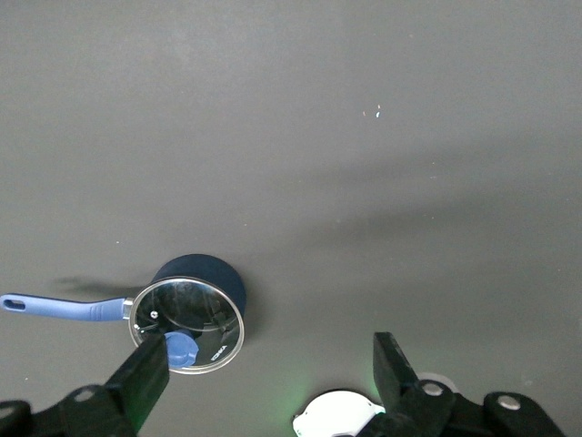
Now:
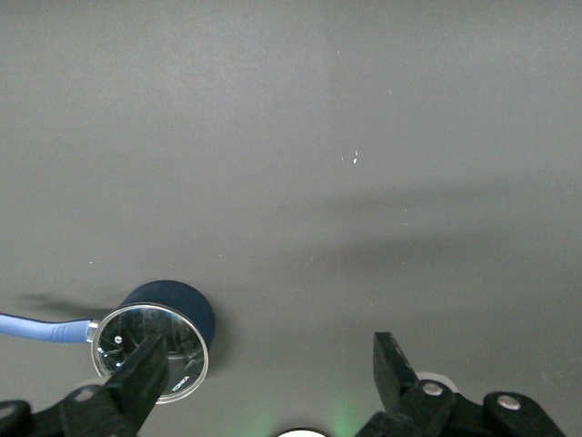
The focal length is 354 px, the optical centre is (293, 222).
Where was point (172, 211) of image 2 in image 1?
[193, 183]
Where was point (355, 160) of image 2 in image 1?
[377, 114]
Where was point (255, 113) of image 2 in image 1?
[271, 72]
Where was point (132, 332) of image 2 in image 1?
[166, 307]
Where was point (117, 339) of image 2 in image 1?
[153, 314]
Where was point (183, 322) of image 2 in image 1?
[215, 293]
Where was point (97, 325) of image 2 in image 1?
[132, 302]
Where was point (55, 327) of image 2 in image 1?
[91, 306]
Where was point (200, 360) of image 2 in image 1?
[235, 329]
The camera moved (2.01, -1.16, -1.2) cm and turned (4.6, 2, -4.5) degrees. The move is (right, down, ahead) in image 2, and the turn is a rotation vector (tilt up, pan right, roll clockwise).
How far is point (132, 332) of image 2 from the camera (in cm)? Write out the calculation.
Match in image 1: (166, 307)
Lens distortion: small
Corrected for the turn = (166, 307) rotated by (-4.6, -2, 4.5) degrees = (141, 328)
Parallax in x = 141 − 132 = 9 px, too small to triangulate
Estimated depth ≈ 52.4 cm
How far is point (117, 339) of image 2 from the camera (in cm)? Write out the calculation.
Match in image 1: (153, 314)
Lens distortion: small
Corrected for the turn = (153, 314) rotated by (-4.6, -2, 4.5) degrees = (127, 334)
Parallax in x = 127 − 117 = 10 px
Pixels from centre = 127 − 293 = -166 px
Depth = (focal length × move right − pixels from centre × move ahead) ÷ parallax = (354 × 2.01 − (-166) × (-1.2)) ÷ 10 = (711.54 − 199.2) ÷ 10 = 512.34 ÷ 10 = 51.2 cm
